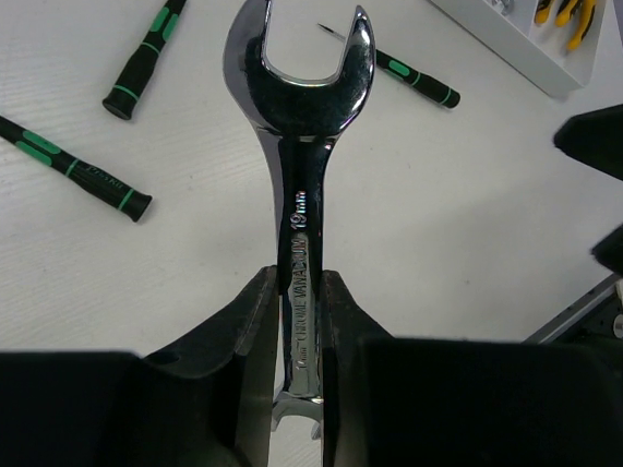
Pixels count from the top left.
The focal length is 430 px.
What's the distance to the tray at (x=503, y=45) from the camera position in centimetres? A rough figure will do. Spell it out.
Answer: forty-one centimetres
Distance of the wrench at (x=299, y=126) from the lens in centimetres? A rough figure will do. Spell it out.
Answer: eleven centimetres
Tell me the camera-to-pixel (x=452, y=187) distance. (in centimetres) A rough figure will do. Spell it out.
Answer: forty centimetres
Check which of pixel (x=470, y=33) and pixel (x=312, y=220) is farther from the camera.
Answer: pixel (x=470, y=33)
